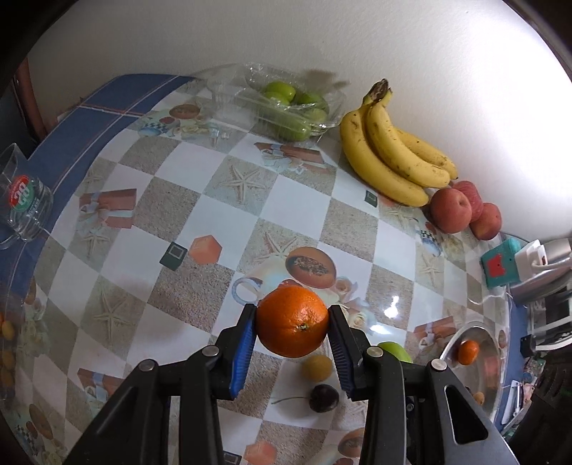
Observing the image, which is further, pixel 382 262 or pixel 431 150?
pixel 431 150

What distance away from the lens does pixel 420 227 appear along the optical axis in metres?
0.275

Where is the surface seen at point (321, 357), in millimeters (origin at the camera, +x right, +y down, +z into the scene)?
(27, 88, 168)

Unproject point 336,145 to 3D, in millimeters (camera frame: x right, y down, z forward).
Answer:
(71, -161, 297)

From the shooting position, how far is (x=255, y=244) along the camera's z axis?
0.208 m

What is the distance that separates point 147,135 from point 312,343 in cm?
30.6

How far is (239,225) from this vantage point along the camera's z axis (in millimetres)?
210

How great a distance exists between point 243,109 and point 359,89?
7.53 inches

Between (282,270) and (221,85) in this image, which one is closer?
(282,270)

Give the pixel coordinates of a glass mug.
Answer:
(24,200)

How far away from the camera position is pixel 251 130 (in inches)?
10.50

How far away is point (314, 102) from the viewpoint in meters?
0.264

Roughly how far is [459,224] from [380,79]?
0.844ft

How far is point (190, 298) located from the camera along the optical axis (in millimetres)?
175

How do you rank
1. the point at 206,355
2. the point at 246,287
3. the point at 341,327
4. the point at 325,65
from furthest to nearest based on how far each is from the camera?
the point at 325,65, the point at 246,287, the point at 341,327, the point at 206,355

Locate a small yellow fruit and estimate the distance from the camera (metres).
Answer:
[316,367], 0.162 metres

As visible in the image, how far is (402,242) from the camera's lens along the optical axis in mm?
253

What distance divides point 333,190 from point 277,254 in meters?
0.108

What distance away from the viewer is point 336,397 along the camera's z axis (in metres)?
0.157
